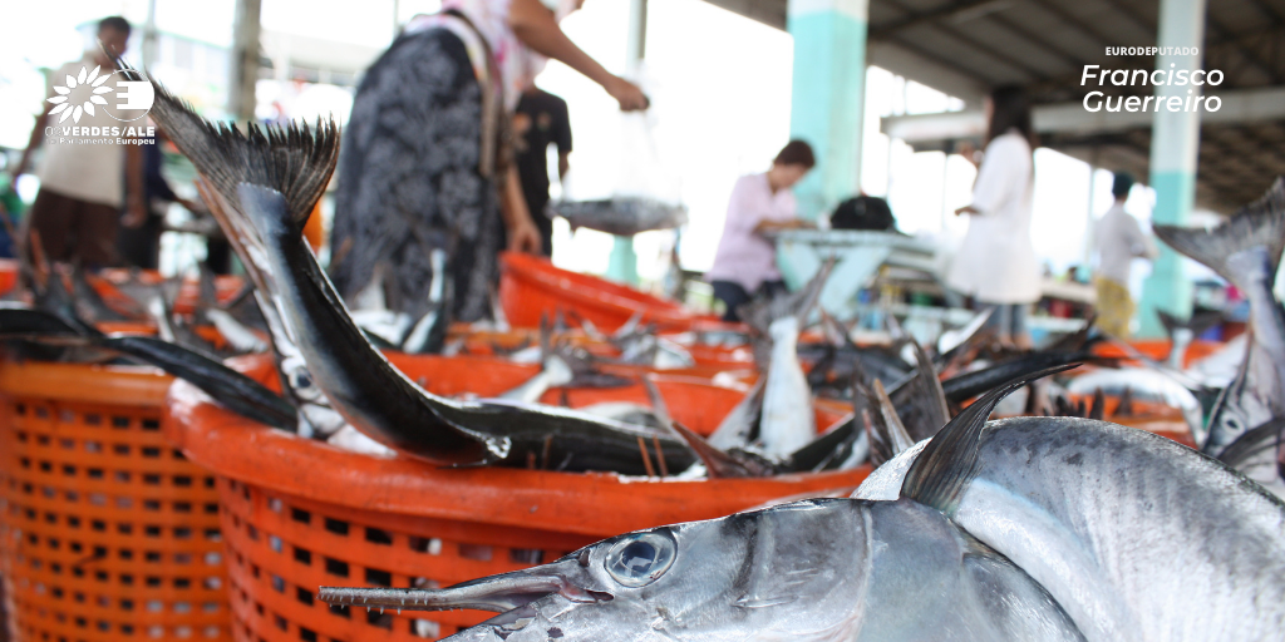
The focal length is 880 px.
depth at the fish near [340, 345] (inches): 25.4
